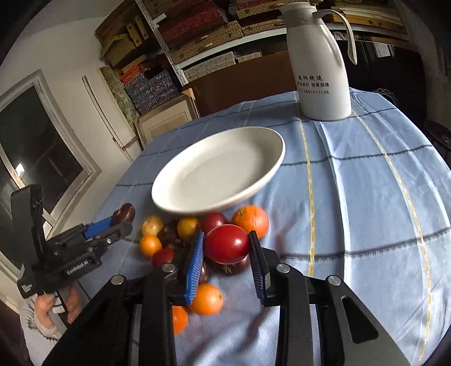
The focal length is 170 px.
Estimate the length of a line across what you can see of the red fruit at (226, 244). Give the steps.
Real span ≈ 3.0 cm
Edge pixels: (217, 263), (236, 225)
Span in pixels = sqrt((236 - 217)^2 + (263 - 225)^2) = 42 px
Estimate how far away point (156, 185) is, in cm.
31.7
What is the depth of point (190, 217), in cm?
23.3
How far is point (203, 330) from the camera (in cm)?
14.3
